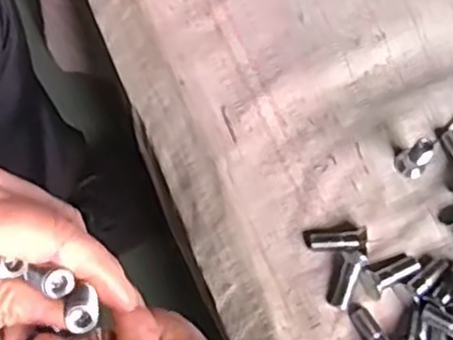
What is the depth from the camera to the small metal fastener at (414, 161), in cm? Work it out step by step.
Opposite edges: (427, 137), (402, 175)
True span parallel to the image plane ~ 2.8 cm
Span in the image = sqrt((427 - 402)**2 + (175 - 137)**2) = 45 px
Focal length ~ 710 px
Distance from the camera = focal length * true span / span in the image = 710 * 2.8 / 45 = 44.2 cm
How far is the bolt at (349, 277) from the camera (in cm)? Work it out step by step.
Opposite edges: (356, 250), (331, 306)
True span parallel to the image plane ~ 3.7 cm
Span in the image = sqrt((356 - 331)**2 + (306 - 250)**2) = 61 px
Distance from the camera = focal length * true span / span in the image = 710 * 3.7 / 61 = 43.1 cm
